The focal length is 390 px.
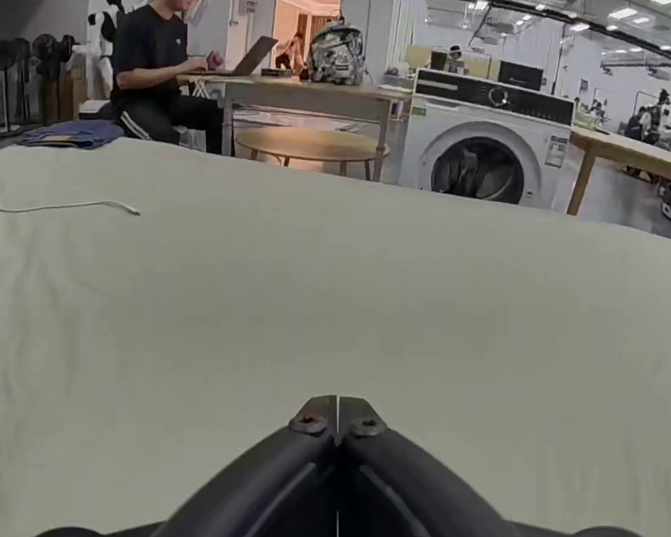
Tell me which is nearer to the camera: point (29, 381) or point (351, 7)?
point (29, 381)

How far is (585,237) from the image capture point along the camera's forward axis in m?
0.719

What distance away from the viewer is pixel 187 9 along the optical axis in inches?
57.26

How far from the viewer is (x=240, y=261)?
0.504 meters

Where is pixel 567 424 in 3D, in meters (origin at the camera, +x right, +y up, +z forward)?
(0.215, -0.150, 0.308)

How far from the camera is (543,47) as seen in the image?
6183 mm

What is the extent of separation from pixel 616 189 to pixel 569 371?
5.436 metres

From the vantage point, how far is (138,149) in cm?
90.5

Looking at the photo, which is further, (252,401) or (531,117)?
(531,117)

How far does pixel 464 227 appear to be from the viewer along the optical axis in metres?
0.693

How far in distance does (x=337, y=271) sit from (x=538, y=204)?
1.128 metres

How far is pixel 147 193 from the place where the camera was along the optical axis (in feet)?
2.168

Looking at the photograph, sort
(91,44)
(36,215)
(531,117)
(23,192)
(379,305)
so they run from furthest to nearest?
(91,44) → (531,117) → (23,192) → (36,215) → (379,305)

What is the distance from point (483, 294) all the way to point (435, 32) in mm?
8203

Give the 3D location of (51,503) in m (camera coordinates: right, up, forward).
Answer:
(-0.195, -0.170, 0.195)

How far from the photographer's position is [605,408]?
1.052 feet

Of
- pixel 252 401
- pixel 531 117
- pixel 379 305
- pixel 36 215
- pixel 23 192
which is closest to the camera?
pixel 252 401

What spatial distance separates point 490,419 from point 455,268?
0.276 metres

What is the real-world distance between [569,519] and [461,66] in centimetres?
581.0

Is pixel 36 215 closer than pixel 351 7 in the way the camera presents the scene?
Yes

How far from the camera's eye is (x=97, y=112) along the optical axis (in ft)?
10.014

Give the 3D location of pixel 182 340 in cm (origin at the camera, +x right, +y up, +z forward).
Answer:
(-14.9, -7.3, 36.1)

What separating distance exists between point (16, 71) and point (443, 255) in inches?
215.98
